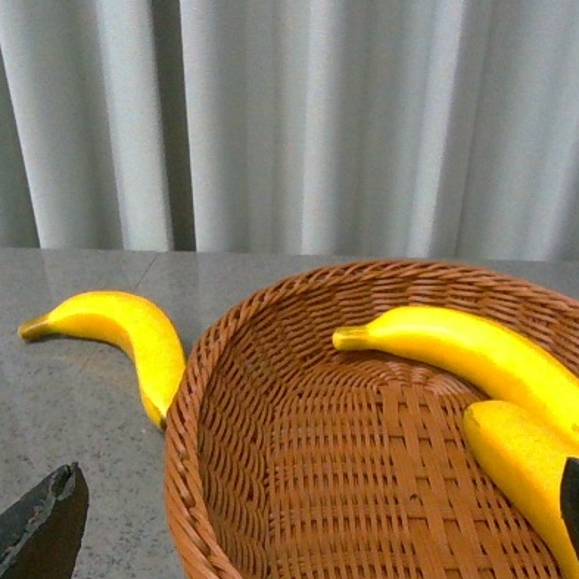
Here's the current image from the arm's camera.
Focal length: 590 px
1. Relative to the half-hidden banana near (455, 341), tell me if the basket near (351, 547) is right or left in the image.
left
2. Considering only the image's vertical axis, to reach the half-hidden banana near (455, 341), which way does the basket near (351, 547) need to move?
up
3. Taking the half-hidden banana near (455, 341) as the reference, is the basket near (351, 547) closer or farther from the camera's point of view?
closer
